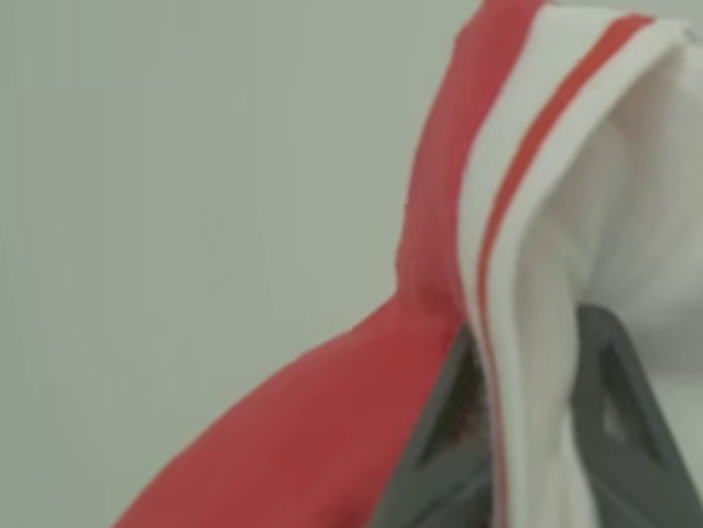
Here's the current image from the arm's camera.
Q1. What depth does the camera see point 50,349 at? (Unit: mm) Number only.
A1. 420

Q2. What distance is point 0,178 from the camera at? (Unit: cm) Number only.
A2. 42.8

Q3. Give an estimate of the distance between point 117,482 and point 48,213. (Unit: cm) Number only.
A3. 12.7

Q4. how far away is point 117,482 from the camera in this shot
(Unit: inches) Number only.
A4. 16.3

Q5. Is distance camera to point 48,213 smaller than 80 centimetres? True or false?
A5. True.

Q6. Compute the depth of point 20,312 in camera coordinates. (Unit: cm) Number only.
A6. 42.2

